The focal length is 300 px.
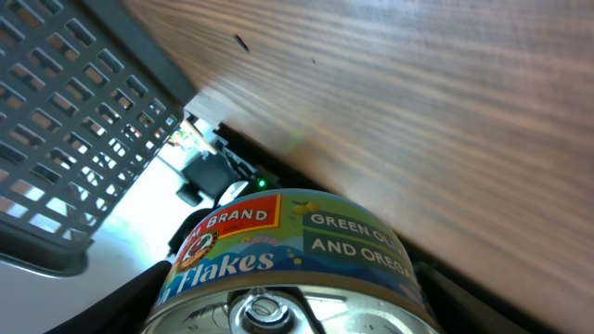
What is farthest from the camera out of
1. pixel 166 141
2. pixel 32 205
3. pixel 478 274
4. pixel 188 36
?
pixel 166 141

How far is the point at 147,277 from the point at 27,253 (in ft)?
1.157

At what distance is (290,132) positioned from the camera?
26.1 cm

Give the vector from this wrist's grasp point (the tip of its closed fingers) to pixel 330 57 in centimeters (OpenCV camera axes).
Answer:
(1.7, -8.4, 4.2)

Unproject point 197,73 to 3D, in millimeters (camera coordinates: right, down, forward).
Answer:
(-106, -100, 327)

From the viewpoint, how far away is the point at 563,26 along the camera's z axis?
0.221 ft

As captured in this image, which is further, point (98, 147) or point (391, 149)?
point (98, 147)

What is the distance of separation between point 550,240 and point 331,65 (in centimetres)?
12.4

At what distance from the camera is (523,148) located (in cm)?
10.1

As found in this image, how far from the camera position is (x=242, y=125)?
36.9 cm

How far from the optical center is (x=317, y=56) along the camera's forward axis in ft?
0.469

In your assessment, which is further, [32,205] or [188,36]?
[32,205]

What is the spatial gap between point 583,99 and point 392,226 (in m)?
0.212

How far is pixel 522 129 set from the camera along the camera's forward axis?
0.314ft

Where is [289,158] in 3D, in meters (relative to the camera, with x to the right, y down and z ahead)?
(-0.006, -0.009, 0.336)

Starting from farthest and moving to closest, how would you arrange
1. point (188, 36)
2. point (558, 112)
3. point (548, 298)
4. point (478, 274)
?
point (188, 36), point (478, 274), point (548, 298), point (558, 112)

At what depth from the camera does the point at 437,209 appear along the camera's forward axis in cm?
18.2

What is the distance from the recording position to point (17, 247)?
31.2cm

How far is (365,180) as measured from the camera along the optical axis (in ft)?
0.752

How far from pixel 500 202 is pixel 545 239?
0.083 ft

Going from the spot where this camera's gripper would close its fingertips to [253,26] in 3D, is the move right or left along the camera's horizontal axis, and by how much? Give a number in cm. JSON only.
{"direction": "left", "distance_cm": 2.2}

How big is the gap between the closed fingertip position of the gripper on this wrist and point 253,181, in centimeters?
28.7

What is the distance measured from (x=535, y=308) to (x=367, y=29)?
0.704 ft

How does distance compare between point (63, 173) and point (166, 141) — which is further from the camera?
point (166, 141)

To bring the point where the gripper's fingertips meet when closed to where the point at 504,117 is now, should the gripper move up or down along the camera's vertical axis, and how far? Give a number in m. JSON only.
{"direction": "up", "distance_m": 0.051}

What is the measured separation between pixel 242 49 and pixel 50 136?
0.251m

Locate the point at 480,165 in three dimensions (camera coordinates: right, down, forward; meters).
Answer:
(0.077, 0.000, 0.124)
